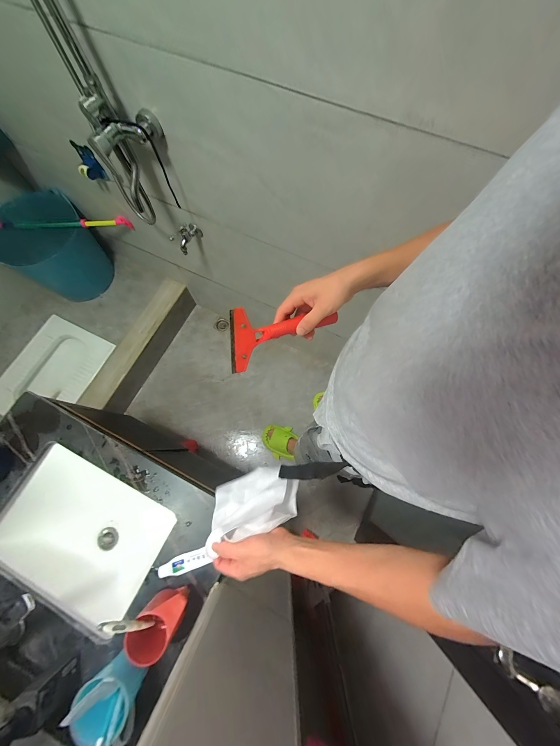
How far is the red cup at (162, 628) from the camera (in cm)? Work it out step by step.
Edges: (186, 586), (132, 664)
True size ≈ 18.9 cm
Size in the image = sqrt((186 - 132)^2 + (664 - 586)^2) = 95 px
Focal length ≈ 260 px
Distance = focal length * true size / size in the image = 260 * 18.9 / 95 = 51.7 cm
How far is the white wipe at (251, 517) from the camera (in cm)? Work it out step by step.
Edges: (211, 526), (298, 483)
True size ≈ 18.2 cm
Size in the image = sqrt((298 - 211)^2 + (526 - 483)^2) = 97 px
Distance = focal length * true size / size in the image = 260 * 18.2 / 97 = 48.8 cm
